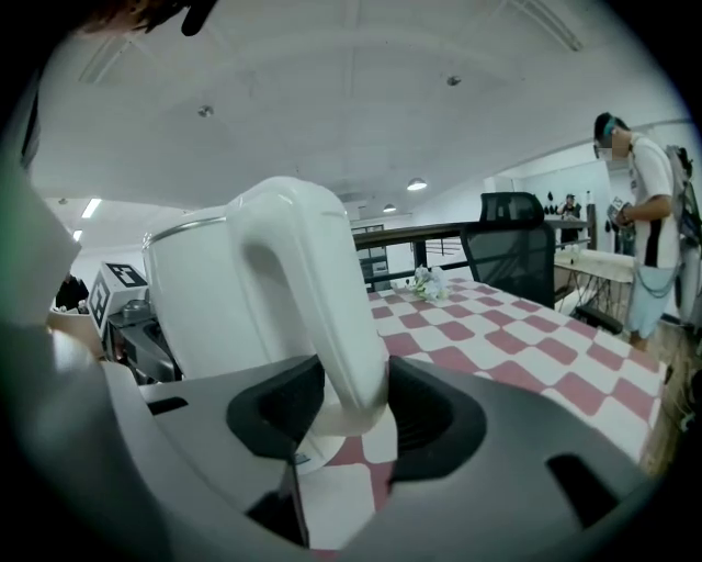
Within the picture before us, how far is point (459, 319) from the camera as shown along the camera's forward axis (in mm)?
375

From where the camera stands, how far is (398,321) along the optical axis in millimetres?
435

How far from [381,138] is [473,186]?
252.6 centimetres

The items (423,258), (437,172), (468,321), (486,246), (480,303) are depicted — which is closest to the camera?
(468,321)

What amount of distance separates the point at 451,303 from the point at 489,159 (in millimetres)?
4112

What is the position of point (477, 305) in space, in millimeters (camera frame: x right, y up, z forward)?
(369, -81, 420)

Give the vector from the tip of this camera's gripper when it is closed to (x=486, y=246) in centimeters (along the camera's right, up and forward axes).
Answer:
(60.8, 19.7, 51.6)

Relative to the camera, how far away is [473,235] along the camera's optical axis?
0.645 metres

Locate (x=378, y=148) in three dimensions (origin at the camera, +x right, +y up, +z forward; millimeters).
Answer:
(642, 3186, 3448)

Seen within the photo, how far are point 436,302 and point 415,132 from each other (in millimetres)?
4333

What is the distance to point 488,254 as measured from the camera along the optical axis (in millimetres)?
616

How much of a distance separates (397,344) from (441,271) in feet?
1.075

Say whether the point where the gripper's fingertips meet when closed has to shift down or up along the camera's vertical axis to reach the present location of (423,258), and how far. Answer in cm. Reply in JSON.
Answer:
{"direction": "up", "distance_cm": 15.6}

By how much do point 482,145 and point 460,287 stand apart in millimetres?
3992

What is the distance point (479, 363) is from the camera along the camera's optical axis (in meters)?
0.223

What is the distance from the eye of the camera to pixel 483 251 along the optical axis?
62.6 cm

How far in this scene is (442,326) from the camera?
0.364 meters

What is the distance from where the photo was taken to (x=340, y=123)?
8.253ft

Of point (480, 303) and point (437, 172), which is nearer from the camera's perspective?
point (480, 303)

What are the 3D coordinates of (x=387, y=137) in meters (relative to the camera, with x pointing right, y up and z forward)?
(0.801, 3.228, 3.098)

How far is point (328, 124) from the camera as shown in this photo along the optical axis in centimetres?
248.3

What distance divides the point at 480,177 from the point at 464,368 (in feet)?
15.187

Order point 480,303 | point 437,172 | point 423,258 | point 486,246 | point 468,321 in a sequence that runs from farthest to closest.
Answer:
1. point 437,172
2. point 423,258
3. point 486,246
4. point 480,303
5. point 468,321

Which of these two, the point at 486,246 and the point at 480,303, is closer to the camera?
the point at 480,303

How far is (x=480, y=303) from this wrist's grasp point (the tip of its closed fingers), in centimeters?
50.9
